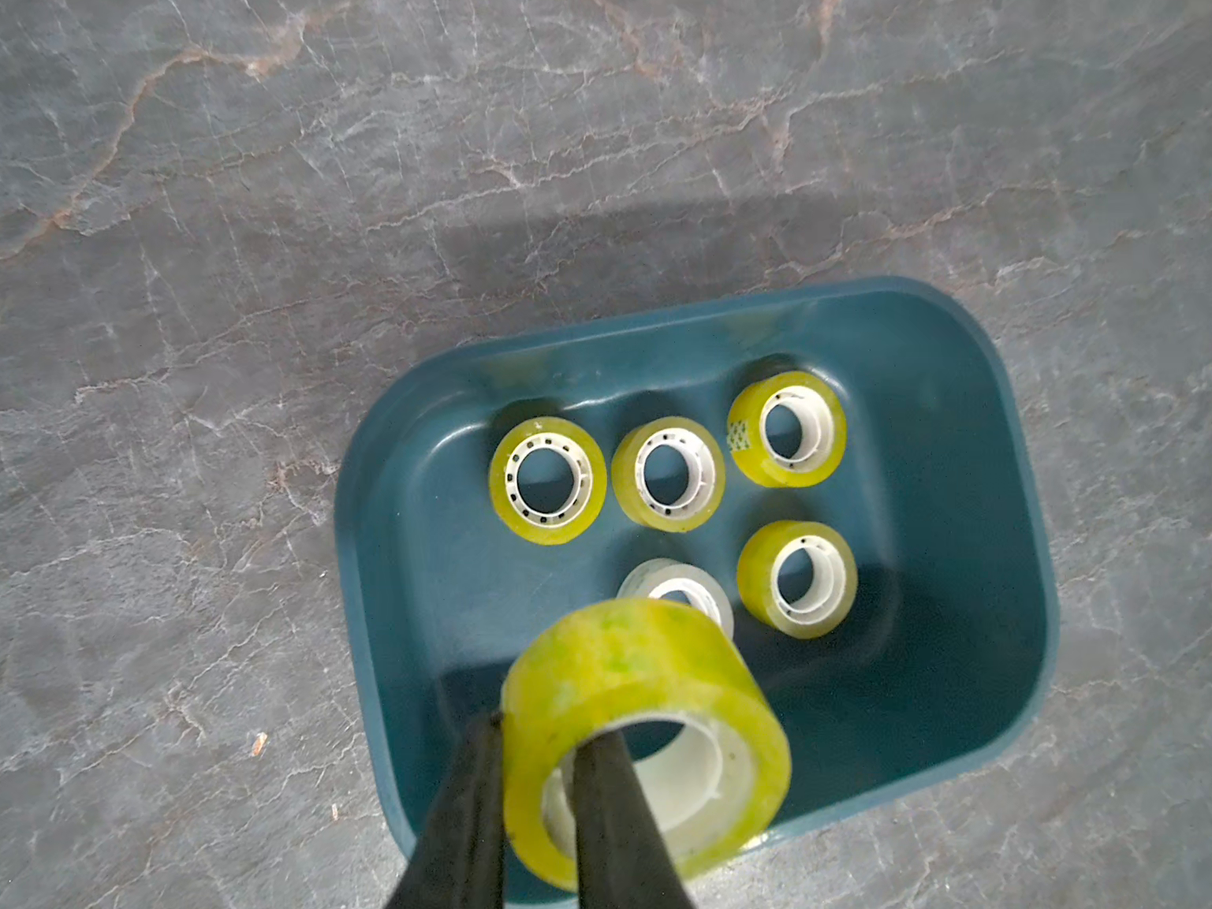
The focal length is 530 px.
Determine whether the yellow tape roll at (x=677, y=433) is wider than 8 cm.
no
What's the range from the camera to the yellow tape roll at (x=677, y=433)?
230 mm
